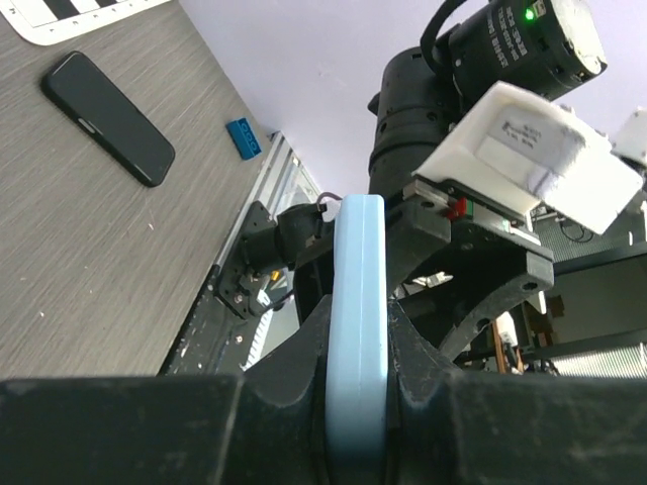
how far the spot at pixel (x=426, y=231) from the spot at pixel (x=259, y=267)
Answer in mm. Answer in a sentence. The 3D distance between the spot at pixel (x=426, y=231) and the spot at pixel (x=259, y=267) comes to 496 mm.
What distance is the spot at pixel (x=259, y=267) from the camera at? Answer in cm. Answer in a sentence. The camera is separated from the spot at pixel (x=259, y=267) by 64.3 cm.
